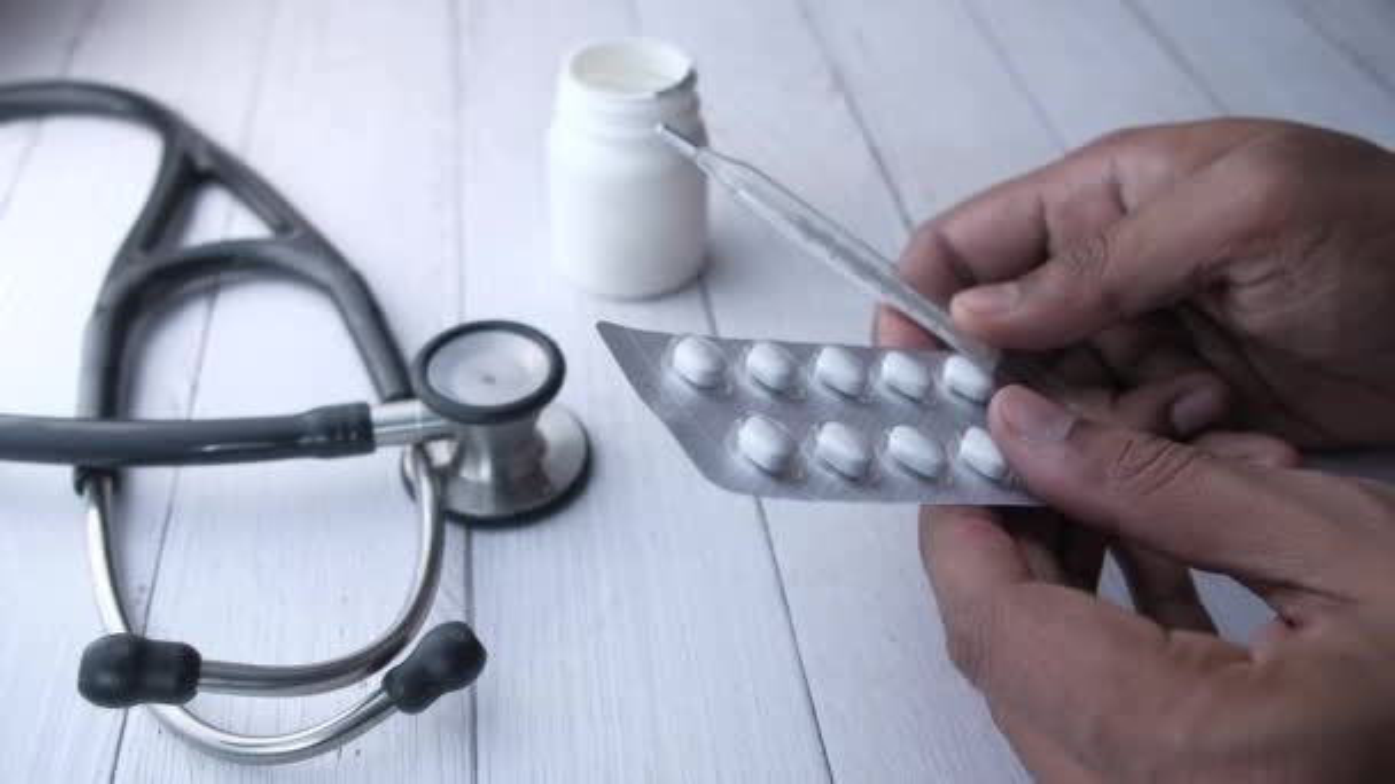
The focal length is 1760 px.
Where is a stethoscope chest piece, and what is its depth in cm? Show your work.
Position in the image: (499, 422)
Edges: (476, 322), (524, 521)
Size in pixels = √((524 - 476)² + (521 - 322)²) = 205 px
Physical size ≈ 4.7 cm
Depth = focal length × physical size / size in pixels = 1760 × 4.7 / 205 = 40.4 cm
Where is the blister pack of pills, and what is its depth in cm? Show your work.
Position in the image: (822, 416)
Edges: (625, 374), (1033, 503)
Size in pixels = √((1033 - 625)² + (503 - 374)²) = 428 px
Physical size ≈ 9.1 cm
Depth = focal length × physical size / size in pixels = 1760 × 9.1 / 428 = 37.4 cm
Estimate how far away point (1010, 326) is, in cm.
40.8
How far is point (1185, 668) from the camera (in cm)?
31.5
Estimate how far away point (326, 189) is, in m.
0.510
